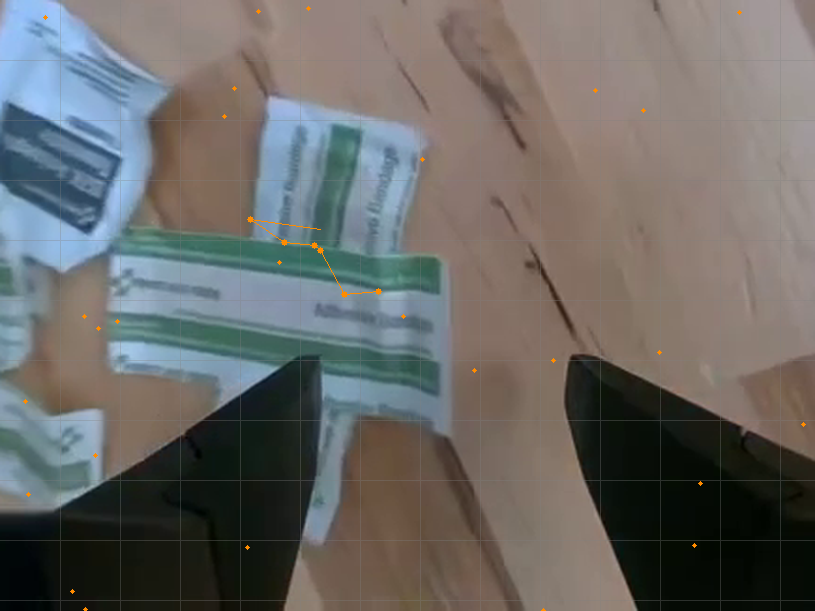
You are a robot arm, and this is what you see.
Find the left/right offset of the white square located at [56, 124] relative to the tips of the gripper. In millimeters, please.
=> 89 left
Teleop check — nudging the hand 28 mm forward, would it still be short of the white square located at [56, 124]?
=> yes
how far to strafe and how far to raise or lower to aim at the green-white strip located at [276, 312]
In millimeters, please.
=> 36 left; 3 up
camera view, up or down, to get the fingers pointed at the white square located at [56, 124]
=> up
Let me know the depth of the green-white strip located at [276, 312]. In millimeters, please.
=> 129
